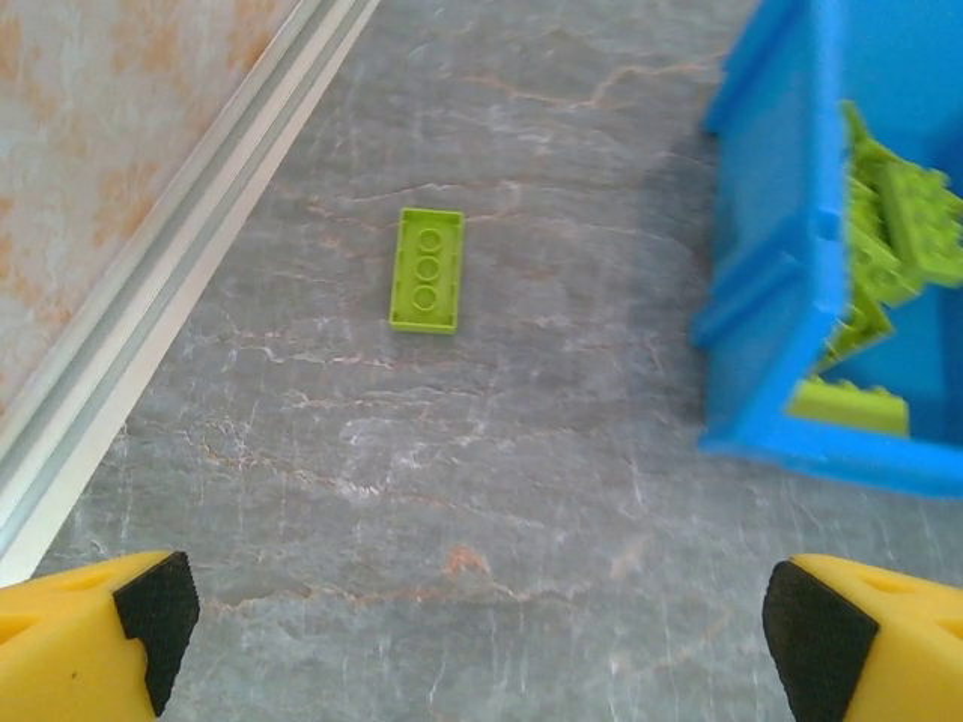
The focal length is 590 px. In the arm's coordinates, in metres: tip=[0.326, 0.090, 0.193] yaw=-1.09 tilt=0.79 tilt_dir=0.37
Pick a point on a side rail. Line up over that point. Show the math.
Side rail: pixel (166, 303)
Going straight down, the gripper lands at: (439, 570)
Error right in the image ≈ -0.140 m
Error up in the image ≈ 0.129 m
Image right, in the arm's axes = (cos(yaw), sin(yaw)) = (cos(-1.09), sin(-1.09)) = (0.462, -0.887)
Image up, in the arm's axes = (-sin(yaw), cos(yaw)) = (0.887, 0.462)
Move = error right × image right + error up × image up = -0.140 × (0.462, -0.887) + 0.129 × (0.887, 0.462) = (0.050, 0.184) m
Target = tip + move = (0.326, 0.090) + (0.050, 0.184) = (0.376, 0.274) m
Distance to move = √(0.050² + 0.184²) = 0.191 m
Already lined up (within 0.02 m)? 0.191 ≥ 0.02, so no
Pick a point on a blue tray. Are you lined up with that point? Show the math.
Blue tray: pixel (760, 286)
Going straight down, the gripper lands at: (439, 570)
Error right in the image ≈ 0.120 m
Error up in the image ≈ 0.104 m
Image right, in the arm's axes = (cos(yaw), sin(yaw)) = (cos(-1.09), sin(-1.09)) = (0.462, -0.887)
Image up, in the arm's axes = (-sin(yaw), cos(yaw)) = (0.887, 0.462)
Move = error right × image right + error up × image up = 0.120 × (0.462, -0.887) + 0.104 × (0.887, 0.462) = (0.148, -0.058) m
Target = tip + move = (0.326, 0.090) + (0.148, -0.058) = (0.474, 0.032) m
Distance to move = √(0.148² + (-0.058)²) = 0.159 m
Lined up (within 0.02 m)? 0.159 ≥ 0.02, so no
